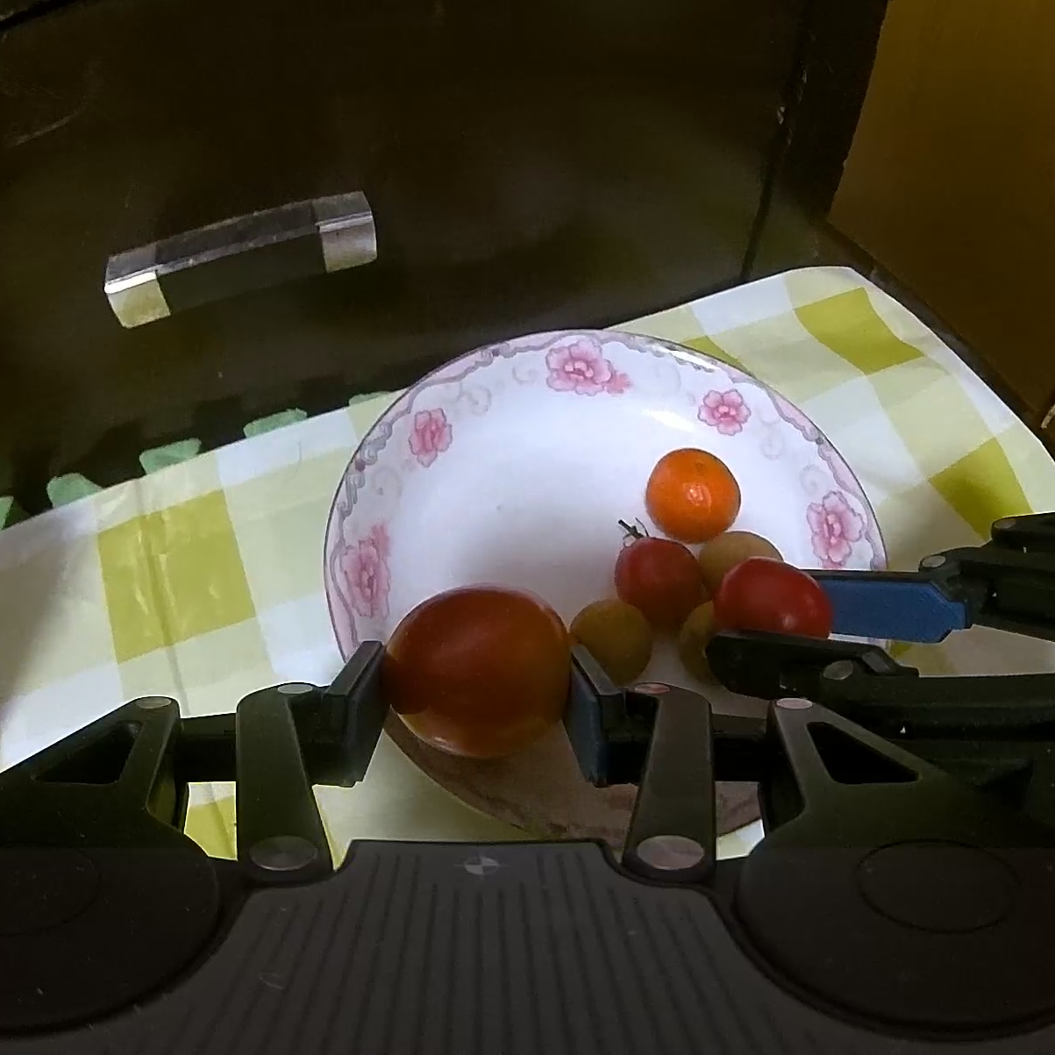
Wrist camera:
Q1. Is the big round red tomato at 480,660 small enough across to fit a 8 cm opening? Return a boolean.
A1. true

Q2. Between the big round red tomato at 480,660 and the orange fruit at 694,495, which is nearer the lens?
A2. the big round red tomato

Q3. The green-checked cloth at 177,581 from the big round red tomato at 480,660, distance?
A3. 14.1 cm

